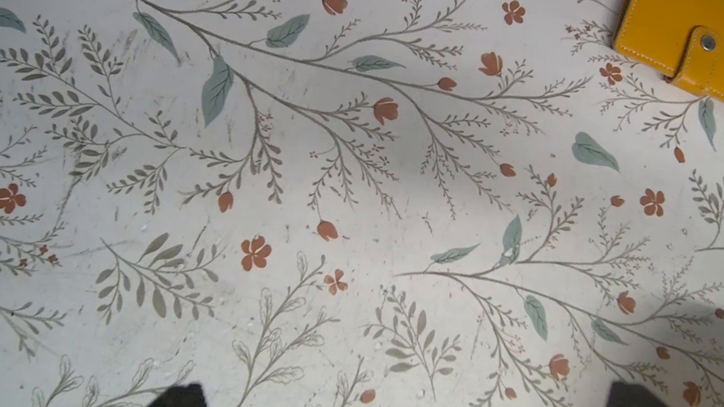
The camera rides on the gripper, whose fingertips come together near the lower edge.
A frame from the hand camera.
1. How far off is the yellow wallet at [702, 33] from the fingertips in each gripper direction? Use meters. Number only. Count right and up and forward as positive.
0.19, 0.03, 0.22
